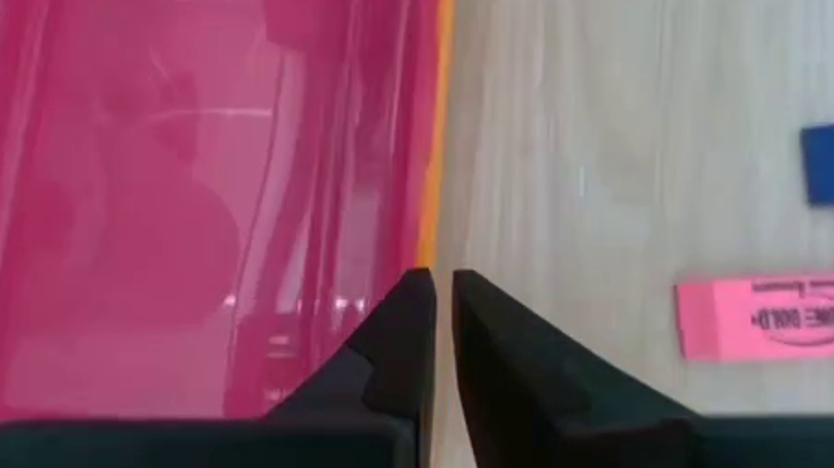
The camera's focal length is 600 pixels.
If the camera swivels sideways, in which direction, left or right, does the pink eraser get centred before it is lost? Right.
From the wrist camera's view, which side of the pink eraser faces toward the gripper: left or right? Left.
